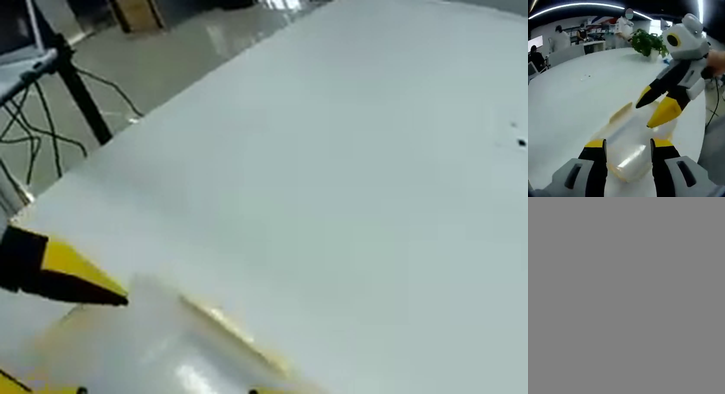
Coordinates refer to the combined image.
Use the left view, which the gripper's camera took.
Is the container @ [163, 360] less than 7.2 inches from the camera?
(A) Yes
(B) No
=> (B)
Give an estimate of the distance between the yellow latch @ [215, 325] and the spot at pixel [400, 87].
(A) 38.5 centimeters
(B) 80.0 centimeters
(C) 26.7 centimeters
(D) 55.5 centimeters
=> (A)
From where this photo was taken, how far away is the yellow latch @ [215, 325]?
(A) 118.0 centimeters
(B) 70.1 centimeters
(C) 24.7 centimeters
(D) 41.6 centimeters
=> (C)
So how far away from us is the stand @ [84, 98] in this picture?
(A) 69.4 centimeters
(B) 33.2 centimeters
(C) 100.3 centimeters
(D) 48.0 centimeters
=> (A)
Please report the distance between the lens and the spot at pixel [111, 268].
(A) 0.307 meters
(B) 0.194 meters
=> (A)
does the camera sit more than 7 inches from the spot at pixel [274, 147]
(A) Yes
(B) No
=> (A)
